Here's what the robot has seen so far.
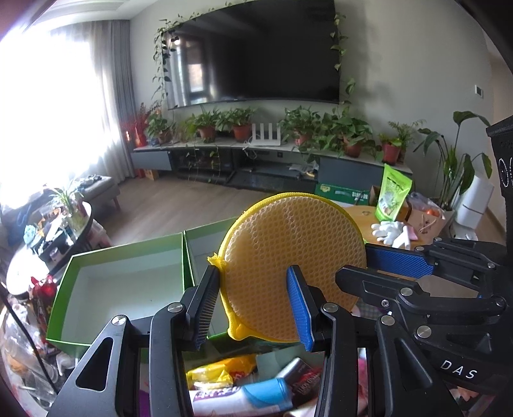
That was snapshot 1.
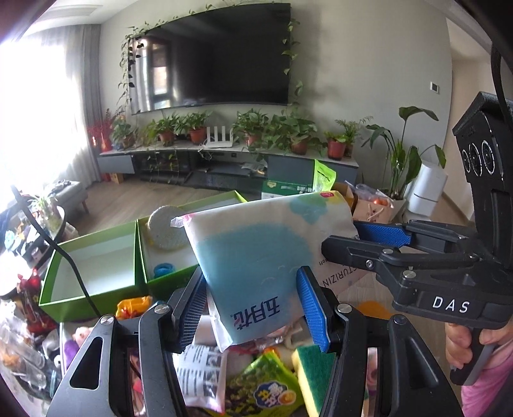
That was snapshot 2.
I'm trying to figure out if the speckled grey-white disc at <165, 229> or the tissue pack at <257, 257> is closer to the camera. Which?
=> The tissue pack.
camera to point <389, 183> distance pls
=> 140.8 cm.
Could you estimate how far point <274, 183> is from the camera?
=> 130.9 cm.
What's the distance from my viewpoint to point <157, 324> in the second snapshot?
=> 6.1 cm.
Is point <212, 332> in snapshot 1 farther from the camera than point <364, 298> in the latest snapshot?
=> No.
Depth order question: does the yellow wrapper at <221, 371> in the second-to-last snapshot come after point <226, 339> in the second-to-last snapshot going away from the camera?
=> No.
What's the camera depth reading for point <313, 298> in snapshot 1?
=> 8.5 cm.
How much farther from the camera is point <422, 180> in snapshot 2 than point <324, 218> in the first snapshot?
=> 99.0 cm.
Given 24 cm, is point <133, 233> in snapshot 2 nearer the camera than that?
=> No.
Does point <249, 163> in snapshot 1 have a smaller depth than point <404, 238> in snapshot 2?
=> No.
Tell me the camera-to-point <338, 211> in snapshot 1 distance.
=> 12.7 cm.
